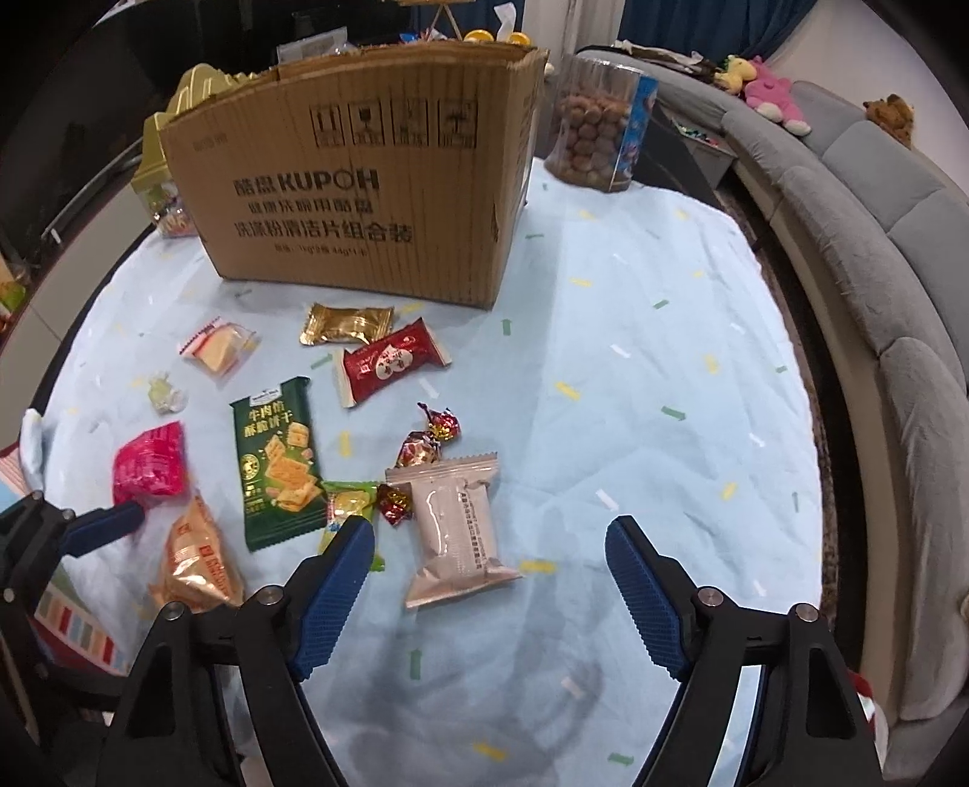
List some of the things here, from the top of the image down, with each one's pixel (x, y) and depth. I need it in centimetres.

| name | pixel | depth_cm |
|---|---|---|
| cardboard box | [400, 169] | 14.6 |
| gold wrapped candy | [323, 324] | 21.4 |
| red snack packet | [360, 373] | 18.8 |
| beige snack packet | [449, 497] | 15.1 |
| green cracker packet | [284, 497] | 16.0 |
| green cracker packet | [345, 499] | 15.8 |
| beige snack packet | [195, 571] | 11.6 |

